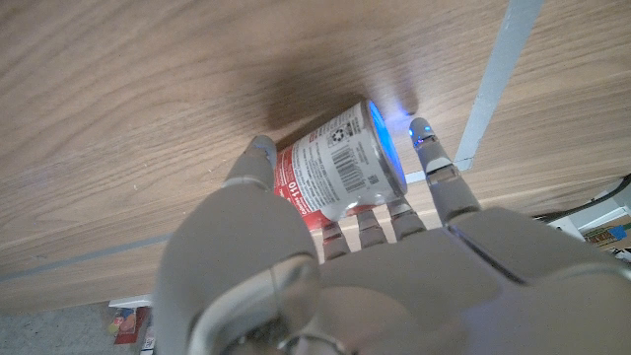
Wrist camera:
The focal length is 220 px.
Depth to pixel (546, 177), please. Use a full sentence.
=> Judging by eye, pixel (546, 177) is 265 mm from the camera.
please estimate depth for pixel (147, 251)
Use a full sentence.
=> The z-distance from the camera to pixel (147, 251) is 357 mm.
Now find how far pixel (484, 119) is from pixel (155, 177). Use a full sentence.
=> A straight line from pixel (155, 177) to pixel (484, 119) would be 296 mm long.
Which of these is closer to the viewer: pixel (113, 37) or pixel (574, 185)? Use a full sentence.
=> Weighing pixel (113, 37) against pixel (574, 185) for camera distance, the nearer is pixel (113, 37).
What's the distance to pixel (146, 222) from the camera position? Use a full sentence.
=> The distance between the camera and pixel (146, 222) comes out to 277 mm.
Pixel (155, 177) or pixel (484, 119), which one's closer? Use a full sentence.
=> Looking at pixel (484, 119) and pixel (155, 177), the camera sits closer to pixel (484, 119).
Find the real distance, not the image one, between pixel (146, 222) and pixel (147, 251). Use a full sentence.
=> The straight-line distance between pixel (146, 222) and pixel (147, 251) is 115 mm.
